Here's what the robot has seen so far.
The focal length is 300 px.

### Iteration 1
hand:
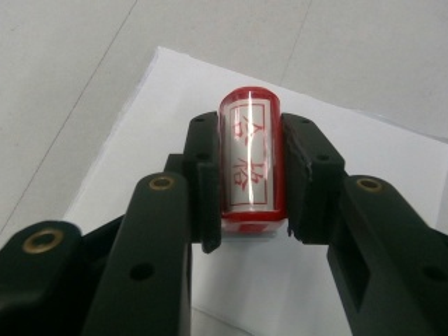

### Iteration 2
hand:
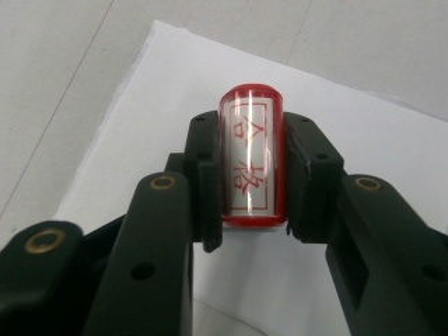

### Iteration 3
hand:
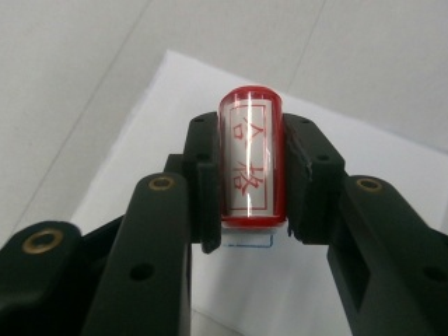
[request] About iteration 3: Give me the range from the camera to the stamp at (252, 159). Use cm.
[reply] 10.0 cm
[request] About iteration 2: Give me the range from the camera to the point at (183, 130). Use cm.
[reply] 13.4 cm
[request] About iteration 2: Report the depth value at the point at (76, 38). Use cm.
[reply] 14.7 cm
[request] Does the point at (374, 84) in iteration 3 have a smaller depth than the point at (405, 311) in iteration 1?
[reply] nope
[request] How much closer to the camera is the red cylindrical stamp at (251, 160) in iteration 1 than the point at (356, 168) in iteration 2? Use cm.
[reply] 2.9 cm
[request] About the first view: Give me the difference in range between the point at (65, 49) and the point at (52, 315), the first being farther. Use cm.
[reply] 10.8 cm
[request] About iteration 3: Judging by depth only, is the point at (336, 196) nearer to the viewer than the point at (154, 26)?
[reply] yep
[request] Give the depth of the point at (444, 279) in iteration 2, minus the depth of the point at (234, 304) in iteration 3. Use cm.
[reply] -7.6 cm
